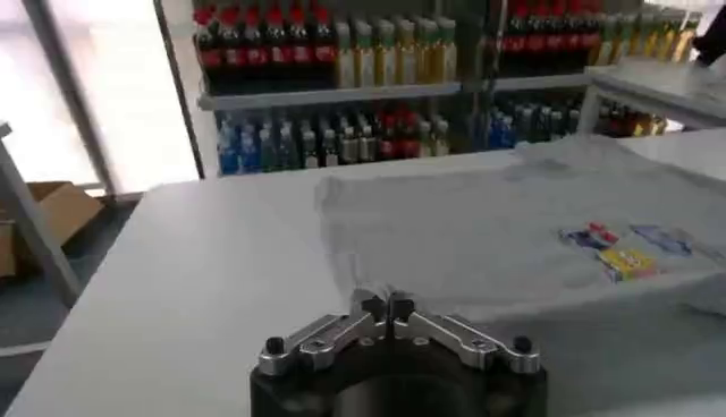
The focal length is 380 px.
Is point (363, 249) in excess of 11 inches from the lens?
Yes
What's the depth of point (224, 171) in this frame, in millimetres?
Approx. 1306 millimetres
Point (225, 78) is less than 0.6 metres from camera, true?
No
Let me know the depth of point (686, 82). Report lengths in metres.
Approx. 1.042 metres
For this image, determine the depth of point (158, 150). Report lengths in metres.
Approx. 1.849 metres
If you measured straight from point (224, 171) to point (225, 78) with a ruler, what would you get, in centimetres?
Approx. 31.0 centimetres
